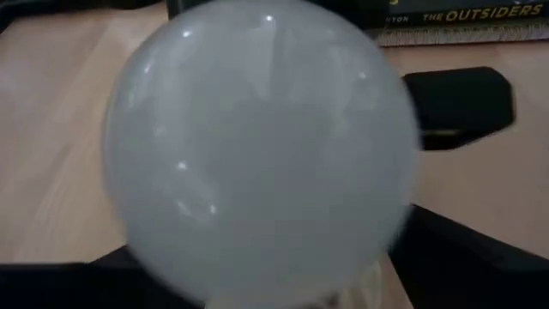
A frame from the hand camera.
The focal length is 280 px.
Work out which of the point at 190,51 and the point at 496,225 is closer to the camera.
(A) the point at 190,51 (B) the point at 496,225
(A)

Q: distance between the point at 491,39 and the point at 136,37?
(A) 393 mm (B) 735 mm (C) 211 mm
(A)

Of the two, the point at 57,69 and the point at 406,138, which one is farther back?
(A) the point at 57,69 (B) the point at 406,138
(A)

